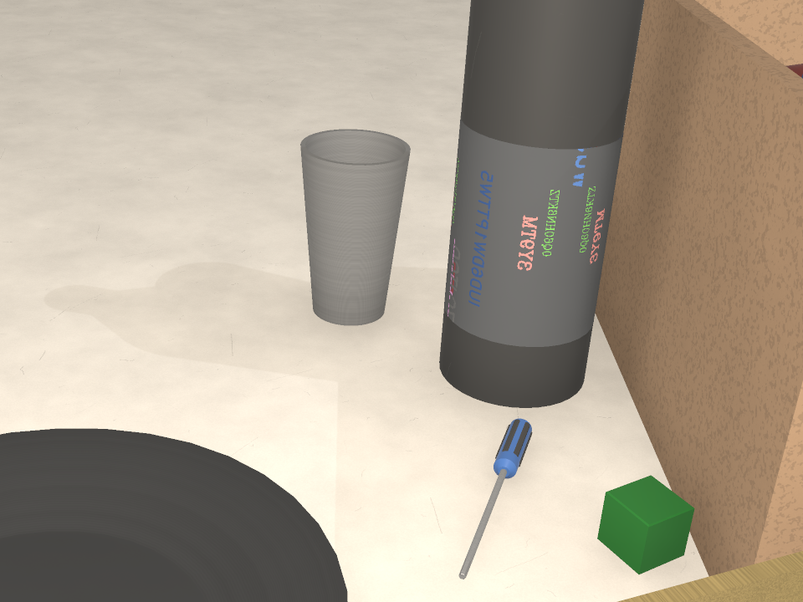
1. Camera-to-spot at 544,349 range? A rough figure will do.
601mm
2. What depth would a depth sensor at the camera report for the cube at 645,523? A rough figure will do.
483mm
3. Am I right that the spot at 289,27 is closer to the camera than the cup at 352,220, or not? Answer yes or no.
no
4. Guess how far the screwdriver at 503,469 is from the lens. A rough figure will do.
548mm
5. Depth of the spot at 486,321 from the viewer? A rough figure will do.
599mm
